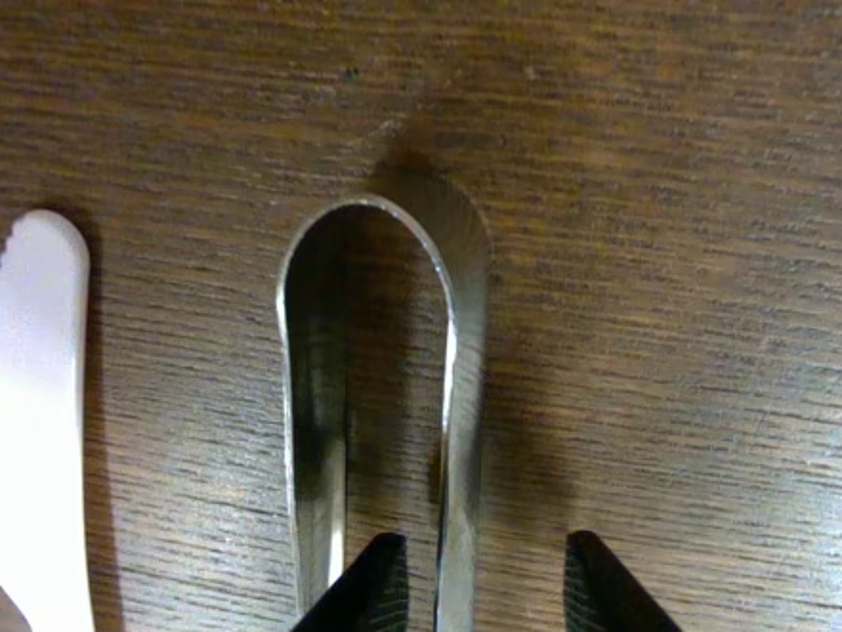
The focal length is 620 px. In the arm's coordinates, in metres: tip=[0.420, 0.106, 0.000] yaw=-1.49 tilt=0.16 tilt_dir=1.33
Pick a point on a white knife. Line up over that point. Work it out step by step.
White knife: pixel (23, 403)
Spot straight below the gripper: (493, 525)
Offset right in the image ~ -0.079 m
Offset up in the image ~ 0.018 m
Image right, in the arm's axes = (cos(yaw), sin(yaw)) = (cos(-1.49), sin(-1.49)) = (0.081, -0.997)
Image up, in the arm's axes = (-sin(yaw), cos(yaw)) = (0.997, 0.081)
Move = offset right * image right + offset up * image up = -0.079 * (0.081, -0.997) + 0.018 * (0.997, 0.081) = (0.012, 0.080) m
Target = tip + move = (0.420, 0.106) + (0.012, 0.080) = (0.432, 0.186) m
Distance to move = sqrt(0.012**2 + 0.080**2) = 0.081 m
Lined up before moving (within 0.02 m)? 0.081 >= 0.02, so no
